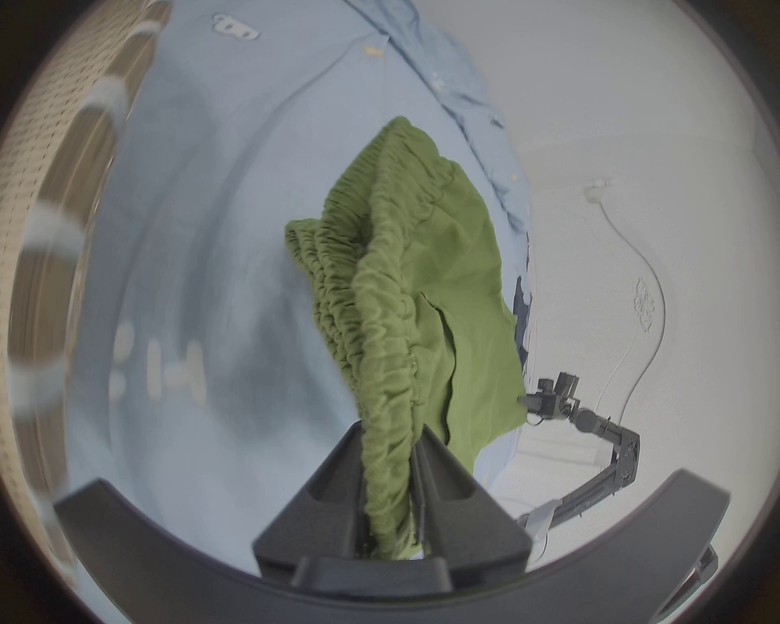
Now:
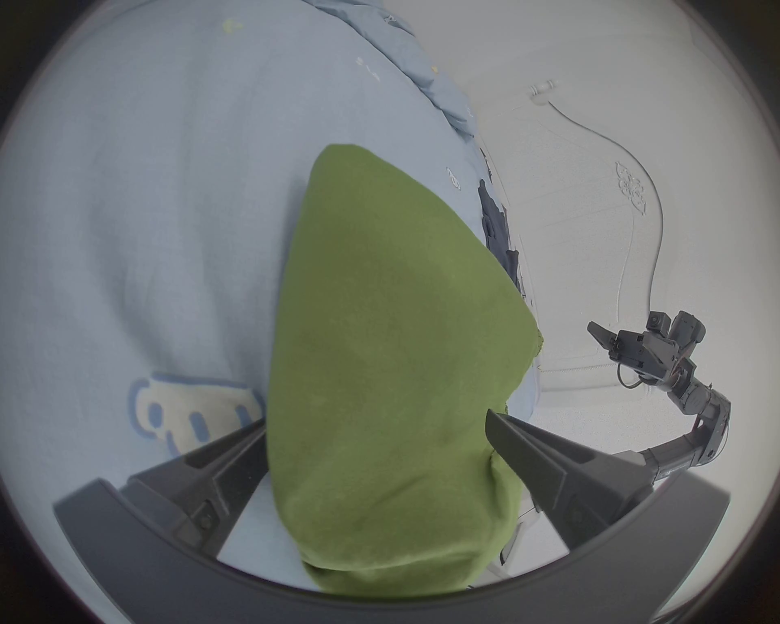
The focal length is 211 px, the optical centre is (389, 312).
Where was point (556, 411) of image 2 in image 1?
[522, 472]
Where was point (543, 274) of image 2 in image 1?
[545, 360]
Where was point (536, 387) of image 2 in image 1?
[512, 449]
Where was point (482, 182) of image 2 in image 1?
[519, 278]
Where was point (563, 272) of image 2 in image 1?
[562, 364]
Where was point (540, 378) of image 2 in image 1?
[517, 443]
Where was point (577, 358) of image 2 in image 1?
[551, 436]
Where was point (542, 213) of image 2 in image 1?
[561, 308]
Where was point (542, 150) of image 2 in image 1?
[579, 250]
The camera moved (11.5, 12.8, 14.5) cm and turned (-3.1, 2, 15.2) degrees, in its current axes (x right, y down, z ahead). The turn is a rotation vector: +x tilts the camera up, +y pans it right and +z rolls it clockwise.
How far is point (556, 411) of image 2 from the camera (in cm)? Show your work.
Match in image 1: (522, 472)
Lens distortion: too large to triangulate
Estimated depth ≈ 57.7 cm
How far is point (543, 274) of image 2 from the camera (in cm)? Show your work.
Match in image 1: (545, 360)
Lens distortion: too large to triangulate
Estimated depth ≈ 66.8 cm
